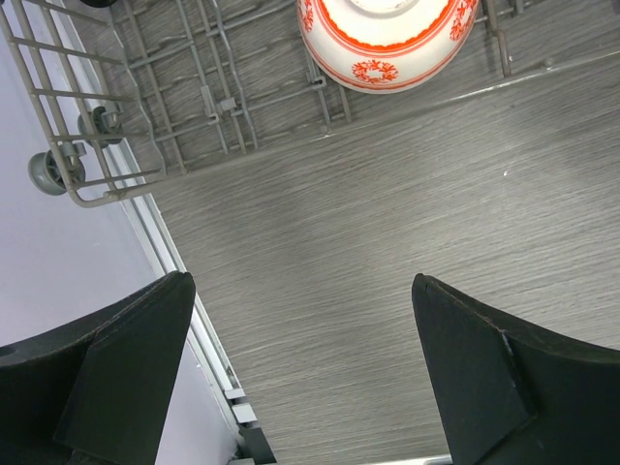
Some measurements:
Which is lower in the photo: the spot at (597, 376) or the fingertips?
the spot at (597, 376)
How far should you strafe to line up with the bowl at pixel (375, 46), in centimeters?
right by 4.0 centimeters
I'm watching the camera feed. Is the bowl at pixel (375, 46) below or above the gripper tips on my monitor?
above
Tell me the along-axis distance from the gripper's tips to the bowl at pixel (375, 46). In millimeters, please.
133 millimeters
